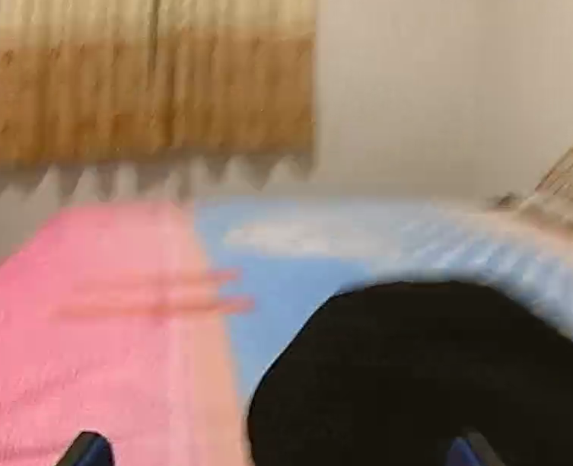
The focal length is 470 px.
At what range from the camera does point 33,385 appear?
40.7 cm

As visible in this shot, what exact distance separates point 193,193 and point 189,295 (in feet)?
4.850

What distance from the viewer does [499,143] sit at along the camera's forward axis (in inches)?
84.19

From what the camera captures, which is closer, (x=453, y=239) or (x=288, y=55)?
(x=453, y=239)

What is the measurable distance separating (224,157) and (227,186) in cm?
13.5

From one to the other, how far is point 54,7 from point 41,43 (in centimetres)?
17.2

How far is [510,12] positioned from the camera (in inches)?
75.92

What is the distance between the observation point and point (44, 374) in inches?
16.97

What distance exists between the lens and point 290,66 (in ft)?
6.585

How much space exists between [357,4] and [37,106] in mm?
1504

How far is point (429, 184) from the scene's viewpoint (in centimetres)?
231.5

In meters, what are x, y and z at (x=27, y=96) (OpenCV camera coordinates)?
(-1.109, -0.642, 1.757)

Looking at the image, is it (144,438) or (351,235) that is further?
(351,235)

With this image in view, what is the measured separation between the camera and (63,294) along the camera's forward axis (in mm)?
651

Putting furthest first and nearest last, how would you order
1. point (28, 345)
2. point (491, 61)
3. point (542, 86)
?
point (491, 61) > point (542, 86) > point (28, 345)

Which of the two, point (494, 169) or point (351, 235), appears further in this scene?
point (494, 169)

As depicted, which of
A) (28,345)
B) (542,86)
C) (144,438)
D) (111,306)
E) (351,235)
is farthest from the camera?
(542,86)

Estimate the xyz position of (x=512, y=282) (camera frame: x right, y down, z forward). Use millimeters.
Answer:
(418, 79, 790)

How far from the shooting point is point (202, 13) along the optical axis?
186.1cm

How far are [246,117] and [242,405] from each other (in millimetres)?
1735

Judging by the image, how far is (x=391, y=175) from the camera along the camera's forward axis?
89.25 inches

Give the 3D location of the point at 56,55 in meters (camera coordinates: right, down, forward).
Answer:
(-0.971, -0.807, 1.752)

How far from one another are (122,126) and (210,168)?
44.0 centimetres
